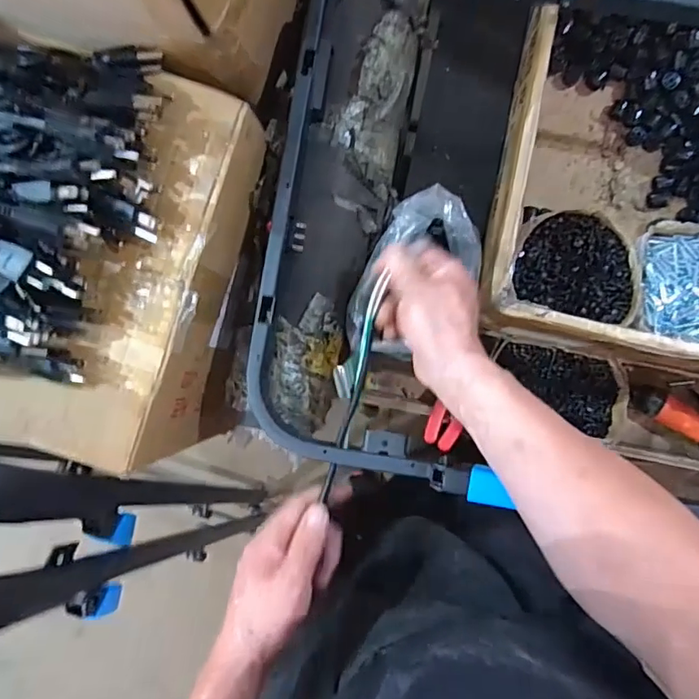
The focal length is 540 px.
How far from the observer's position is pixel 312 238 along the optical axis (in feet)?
1.797

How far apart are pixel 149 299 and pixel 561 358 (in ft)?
1.598

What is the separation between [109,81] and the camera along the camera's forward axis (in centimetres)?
47.5

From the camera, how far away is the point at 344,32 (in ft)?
1.756

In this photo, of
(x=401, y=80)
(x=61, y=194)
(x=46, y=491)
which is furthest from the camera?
(x=401, y=80)

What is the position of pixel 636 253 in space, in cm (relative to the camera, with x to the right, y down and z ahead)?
(34.4, -11.5, 60.7)

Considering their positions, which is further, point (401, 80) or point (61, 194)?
point (401, 80)

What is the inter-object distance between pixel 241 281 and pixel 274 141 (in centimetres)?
14.6

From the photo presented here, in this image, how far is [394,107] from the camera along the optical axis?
1.848 feet

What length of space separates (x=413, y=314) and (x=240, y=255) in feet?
0.693

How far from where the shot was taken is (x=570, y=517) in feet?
1.181

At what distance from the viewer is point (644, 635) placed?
0.318m

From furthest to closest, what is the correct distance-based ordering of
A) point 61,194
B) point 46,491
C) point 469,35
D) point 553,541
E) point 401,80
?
1. point 469,35
2. point 401,80
3. point 46,491
4. point 61,194
5. point 553,541

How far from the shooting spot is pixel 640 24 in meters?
0.640

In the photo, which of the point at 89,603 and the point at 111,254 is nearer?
the point at 111,254

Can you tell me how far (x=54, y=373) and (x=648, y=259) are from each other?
0.638 metres

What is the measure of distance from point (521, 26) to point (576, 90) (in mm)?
114

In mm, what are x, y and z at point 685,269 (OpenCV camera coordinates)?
(416, -99, 622)

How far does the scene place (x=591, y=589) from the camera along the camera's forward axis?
0.352 meters

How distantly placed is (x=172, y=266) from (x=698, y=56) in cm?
68.2

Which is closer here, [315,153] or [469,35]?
[315,153]

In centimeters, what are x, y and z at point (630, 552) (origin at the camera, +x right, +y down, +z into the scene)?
(17.5, 12.5, 32.0)

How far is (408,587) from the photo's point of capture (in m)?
0.571
